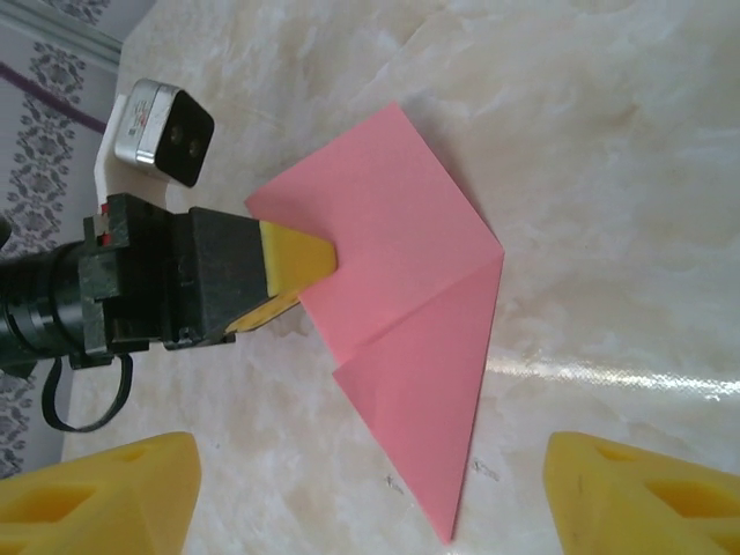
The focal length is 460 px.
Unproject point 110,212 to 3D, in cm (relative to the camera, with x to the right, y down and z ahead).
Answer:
(-10.0, -2.7, 17.4)

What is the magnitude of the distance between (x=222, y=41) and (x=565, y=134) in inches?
14.80

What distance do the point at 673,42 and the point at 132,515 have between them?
217mm

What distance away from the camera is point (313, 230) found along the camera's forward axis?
0.740ft

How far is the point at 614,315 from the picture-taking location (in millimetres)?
167

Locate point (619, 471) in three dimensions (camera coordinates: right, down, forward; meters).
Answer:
(0.039, 0.030, 0.071)

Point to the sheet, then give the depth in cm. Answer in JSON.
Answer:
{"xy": [393, 231], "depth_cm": 21.7}

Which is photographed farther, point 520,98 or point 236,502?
point 236,502

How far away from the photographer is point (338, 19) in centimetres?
31.1

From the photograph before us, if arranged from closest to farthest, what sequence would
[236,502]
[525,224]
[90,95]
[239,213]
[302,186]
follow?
1. [525,224]
2. [302,186]
3. [236,502]
4. [239,213]
5. [90,95]

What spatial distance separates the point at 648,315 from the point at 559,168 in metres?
0.07

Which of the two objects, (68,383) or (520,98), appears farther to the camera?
(68,383)

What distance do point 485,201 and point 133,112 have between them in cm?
16.0

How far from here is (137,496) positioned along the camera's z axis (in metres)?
0.07

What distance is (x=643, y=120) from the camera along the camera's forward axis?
170 millimetres

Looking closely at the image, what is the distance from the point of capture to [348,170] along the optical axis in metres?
0.22

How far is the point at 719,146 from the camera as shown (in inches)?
6.00

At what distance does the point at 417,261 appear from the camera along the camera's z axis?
0.21 m
